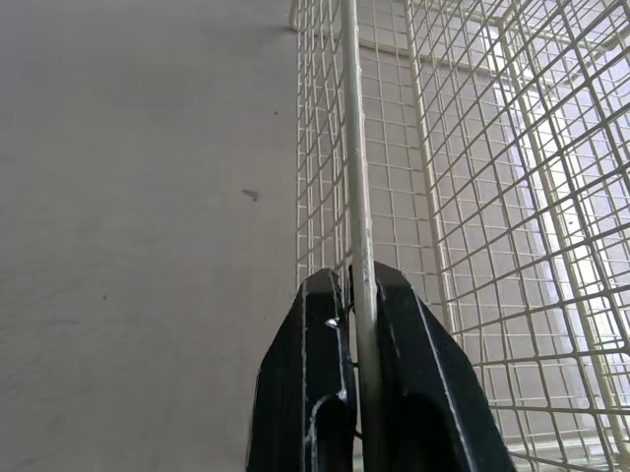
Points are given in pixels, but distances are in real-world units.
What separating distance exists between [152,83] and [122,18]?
0.046m

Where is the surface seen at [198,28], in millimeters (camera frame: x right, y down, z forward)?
(-67, -120, 216)

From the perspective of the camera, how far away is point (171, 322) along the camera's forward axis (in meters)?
0.157

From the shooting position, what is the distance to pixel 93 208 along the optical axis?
16.5 centimetres

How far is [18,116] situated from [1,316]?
0.091 meters

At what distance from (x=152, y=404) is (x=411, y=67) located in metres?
0.225

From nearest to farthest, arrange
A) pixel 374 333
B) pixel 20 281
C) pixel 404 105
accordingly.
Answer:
1. pixel 374 333
2. pixel 20 281
3. pixel 404 105

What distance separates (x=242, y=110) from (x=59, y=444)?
0.165m

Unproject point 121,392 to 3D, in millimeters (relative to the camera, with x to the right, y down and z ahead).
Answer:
(-73, 58, 143)

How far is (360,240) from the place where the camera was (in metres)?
0.075

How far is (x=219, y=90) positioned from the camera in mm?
204

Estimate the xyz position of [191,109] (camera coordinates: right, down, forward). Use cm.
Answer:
(-6.4, -6.6, 19.6)

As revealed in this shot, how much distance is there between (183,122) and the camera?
192 millimetres

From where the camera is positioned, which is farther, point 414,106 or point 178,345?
point 414,106

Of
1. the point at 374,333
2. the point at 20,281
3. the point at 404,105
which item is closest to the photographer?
the point at 374,333

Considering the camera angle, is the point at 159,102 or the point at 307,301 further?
the point at 159,102

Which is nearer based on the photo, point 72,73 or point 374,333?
point 374,333

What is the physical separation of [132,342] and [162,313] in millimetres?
16

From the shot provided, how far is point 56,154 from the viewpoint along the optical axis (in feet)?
0.557

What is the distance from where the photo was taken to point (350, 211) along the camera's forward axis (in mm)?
75

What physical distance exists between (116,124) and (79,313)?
0.091 meters

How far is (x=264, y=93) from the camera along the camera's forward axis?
21.1cm

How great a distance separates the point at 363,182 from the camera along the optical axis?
7.9 centimetres
